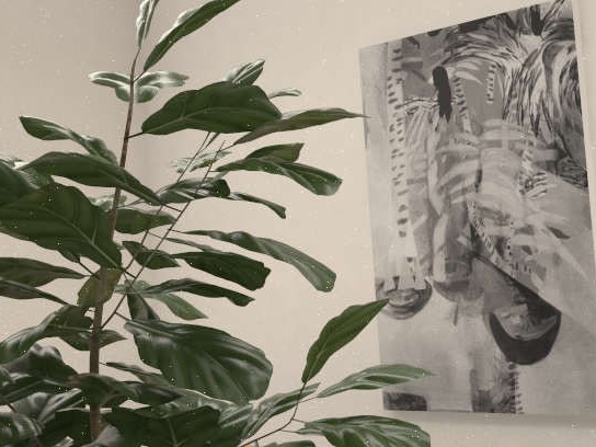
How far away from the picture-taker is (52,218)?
70 centimetres

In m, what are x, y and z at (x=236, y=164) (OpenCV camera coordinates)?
(-0.04, -0.04, 0.66)

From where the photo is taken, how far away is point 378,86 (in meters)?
3.17

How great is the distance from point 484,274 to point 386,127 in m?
0.58

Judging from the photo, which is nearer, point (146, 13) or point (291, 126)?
point (291, 126)

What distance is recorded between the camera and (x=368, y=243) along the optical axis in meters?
3.24

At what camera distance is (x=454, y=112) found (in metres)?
3.00

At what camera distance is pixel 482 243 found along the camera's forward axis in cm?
293

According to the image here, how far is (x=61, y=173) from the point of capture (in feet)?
2.34

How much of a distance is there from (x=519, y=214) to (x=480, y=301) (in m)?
0.29

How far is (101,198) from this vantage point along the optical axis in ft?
3.24

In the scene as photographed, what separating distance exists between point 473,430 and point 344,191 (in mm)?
890

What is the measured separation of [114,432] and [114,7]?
3.37m

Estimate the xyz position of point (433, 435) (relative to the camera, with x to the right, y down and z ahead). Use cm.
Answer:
(42, 67, 307)

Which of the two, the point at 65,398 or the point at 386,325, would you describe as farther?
the point at 386,325

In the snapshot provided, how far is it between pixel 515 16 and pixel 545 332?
0.93m

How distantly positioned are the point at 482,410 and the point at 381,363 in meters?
0.37

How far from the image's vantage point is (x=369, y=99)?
126 inches

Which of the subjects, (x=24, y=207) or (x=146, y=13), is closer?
(x=24, y=207)

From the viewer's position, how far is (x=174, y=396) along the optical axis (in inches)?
26.5

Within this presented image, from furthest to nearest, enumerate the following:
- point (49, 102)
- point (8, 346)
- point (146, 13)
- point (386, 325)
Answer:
point (49, 102) → point (386, 325) → point (146, 13) → point (8, 346)

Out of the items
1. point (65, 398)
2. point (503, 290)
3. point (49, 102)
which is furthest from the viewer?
point (49, 102)

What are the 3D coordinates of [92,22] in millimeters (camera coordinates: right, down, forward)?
(-796, -779, 3740)
